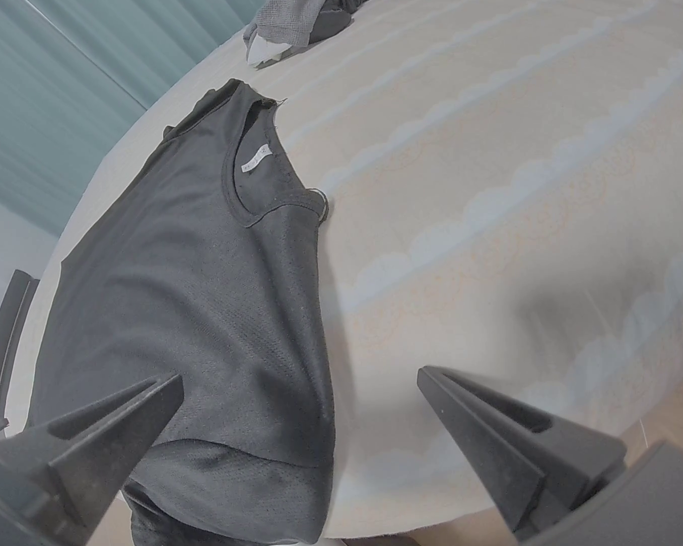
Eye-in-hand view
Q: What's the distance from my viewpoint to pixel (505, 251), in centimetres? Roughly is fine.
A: That's 10 centimetres.
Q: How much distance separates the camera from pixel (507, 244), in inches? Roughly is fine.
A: Pixel (507, 244) sits about 4 inches away.
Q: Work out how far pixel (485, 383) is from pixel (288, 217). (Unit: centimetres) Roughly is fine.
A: Around 12 centimetres.
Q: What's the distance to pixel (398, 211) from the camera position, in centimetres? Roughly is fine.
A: About 13 centimetres.
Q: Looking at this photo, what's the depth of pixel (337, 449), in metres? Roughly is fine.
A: 0.10 metres.
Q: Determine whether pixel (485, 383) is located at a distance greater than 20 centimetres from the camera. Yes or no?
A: No.
